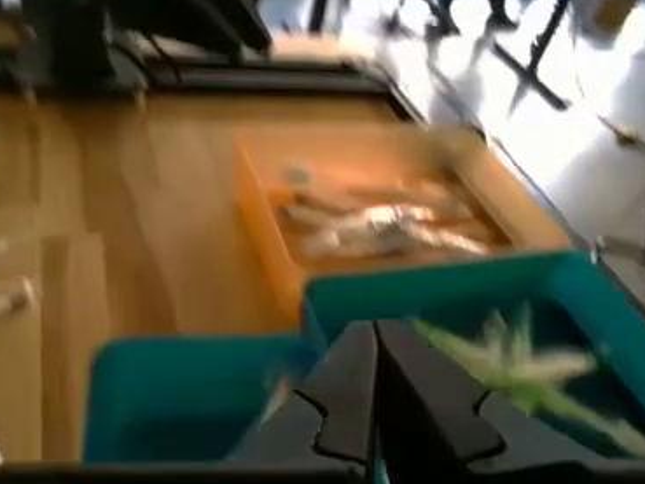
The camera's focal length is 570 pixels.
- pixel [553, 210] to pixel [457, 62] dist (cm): 128.1
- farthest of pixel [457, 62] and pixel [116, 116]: pixel [457, 62]
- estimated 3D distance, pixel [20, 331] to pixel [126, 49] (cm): 36.0
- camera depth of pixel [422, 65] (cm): 295.7
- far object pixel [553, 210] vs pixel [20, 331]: pixel [553, 210]
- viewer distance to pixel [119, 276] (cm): 42.6
